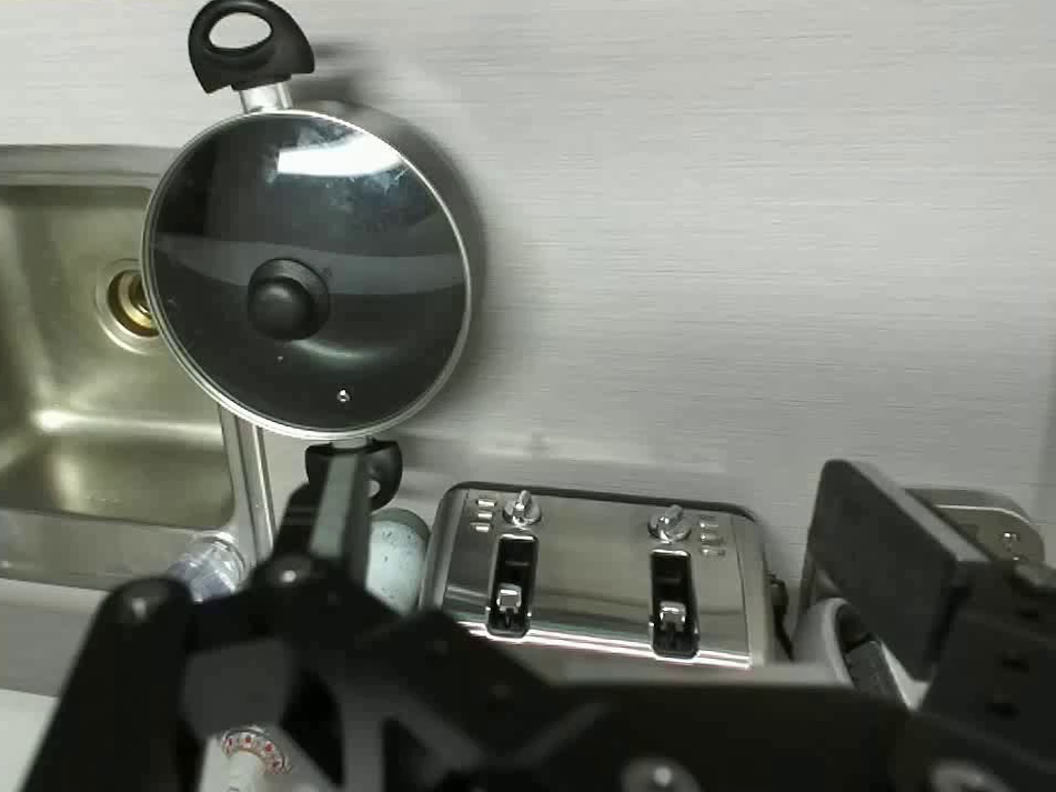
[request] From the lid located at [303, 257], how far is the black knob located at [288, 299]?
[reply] 47 mm
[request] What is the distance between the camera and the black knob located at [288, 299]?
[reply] 536 mm
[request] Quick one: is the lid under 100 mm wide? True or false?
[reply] False
